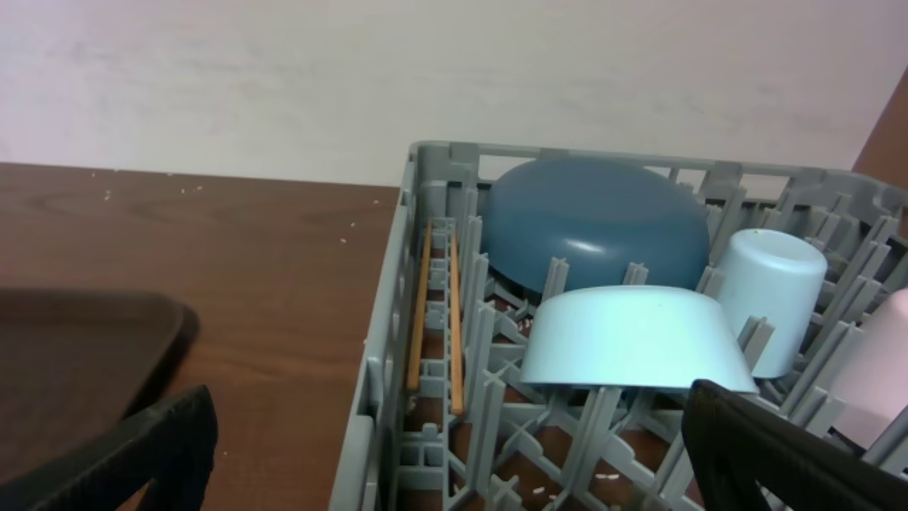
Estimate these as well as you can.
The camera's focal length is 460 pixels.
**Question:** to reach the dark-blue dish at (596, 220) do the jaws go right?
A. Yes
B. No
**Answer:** A

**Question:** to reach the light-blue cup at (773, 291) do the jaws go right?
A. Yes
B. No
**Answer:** A

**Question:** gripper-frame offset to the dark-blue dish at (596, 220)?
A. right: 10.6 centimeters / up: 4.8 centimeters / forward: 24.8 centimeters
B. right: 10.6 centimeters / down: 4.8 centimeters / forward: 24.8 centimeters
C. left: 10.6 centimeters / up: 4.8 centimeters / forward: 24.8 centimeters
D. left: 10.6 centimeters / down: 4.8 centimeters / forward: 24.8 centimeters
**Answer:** B

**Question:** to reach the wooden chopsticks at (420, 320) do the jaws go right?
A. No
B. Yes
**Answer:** A

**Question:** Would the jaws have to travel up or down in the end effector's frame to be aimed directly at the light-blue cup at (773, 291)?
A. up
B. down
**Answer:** B

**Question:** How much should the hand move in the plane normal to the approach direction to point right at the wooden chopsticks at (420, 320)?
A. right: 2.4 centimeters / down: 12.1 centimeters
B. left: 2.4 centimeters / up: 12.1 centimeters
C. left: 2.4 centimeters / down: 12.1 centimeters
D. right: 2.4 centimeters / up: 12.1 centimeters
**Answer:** C

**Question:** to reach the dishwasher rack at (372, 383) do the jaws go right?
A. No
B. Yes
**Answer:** A

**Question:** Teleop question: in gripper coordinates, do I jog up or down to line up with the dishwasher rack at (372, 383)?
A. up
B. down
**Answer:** B

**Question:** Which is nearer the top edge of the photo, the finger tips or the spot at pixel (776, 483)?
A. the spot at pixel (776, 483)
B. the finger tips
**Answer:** B

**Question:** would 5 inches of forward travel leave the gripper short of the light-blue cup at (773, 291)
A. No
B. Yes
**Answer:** B

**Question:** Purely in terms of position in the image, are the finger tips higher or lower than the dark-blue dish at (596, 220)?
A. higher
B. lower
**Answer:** B

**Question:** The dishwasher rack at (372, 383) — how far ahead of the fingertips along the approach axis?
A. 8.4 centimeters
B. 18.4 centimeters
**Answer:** A

